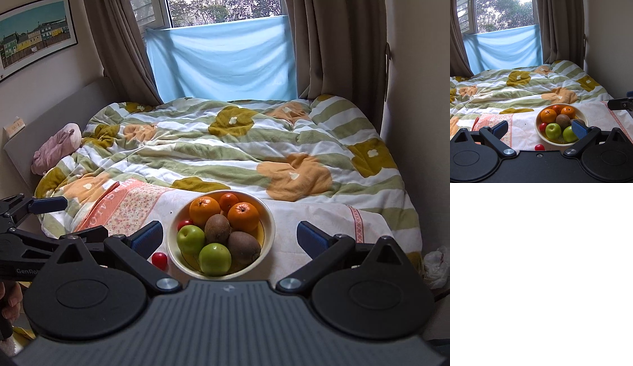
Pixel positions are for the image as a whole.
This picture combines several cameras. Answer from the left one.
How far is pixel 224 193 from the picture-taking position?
17.62 inches

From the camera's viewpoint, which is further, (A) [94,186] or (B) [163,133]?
(B) [163,133]

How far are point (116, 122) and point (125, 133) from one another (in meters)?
0.239

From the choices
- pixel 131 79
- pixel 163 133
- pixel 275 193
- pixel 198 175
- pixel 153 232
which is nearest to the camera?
pixel 153 232

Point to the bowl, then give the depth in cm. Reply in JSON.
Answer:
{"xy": [270, 225], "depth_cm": 36.6}

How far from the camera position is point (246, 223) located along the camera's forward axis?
1.204ft

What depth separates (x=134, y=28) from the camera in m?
1.234

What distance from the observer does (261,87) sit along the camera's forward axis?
58.25 inches

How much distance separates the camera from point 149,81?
1.533 metres

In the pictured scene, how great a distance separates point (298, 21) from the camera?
915mm

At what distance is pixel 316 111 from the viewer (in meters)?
1.094

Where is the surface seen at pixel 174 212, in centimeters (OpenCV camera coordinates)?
(-12.2, 9.1, 46.8)

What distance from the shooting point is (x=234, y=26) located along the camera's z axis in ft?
4.067

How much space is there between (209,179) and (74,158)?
0.876m

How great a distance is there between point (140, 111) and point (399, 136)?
1.819 meters

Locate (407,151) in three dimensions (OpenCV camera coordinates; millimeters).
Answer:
(969, -115, 813)

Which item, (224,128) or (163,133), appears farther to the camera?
(163,133)

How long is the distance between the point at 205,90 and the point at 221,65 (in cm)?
25.1
